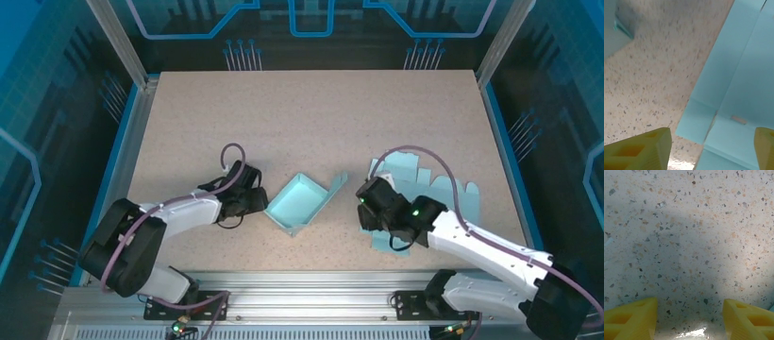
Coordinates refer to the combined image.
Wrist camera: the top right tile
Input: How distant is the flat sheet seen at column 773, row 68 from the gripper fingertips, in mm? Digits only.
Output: 140
